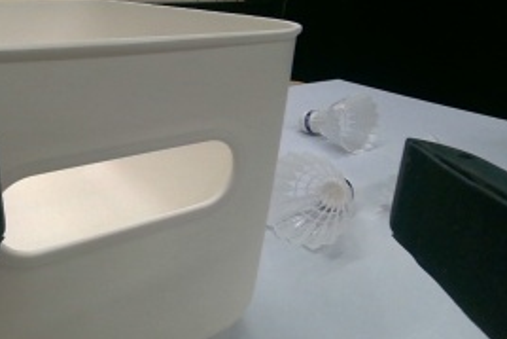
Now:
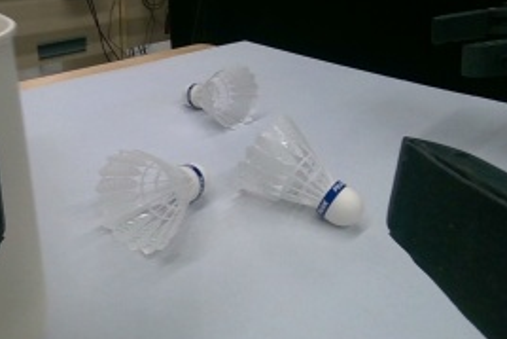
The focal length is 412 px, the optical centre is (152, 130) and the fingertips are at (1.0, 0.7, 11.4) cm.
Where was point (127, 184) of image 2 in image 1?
[283, 187]
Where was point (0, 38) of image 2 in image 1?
[285, 33]
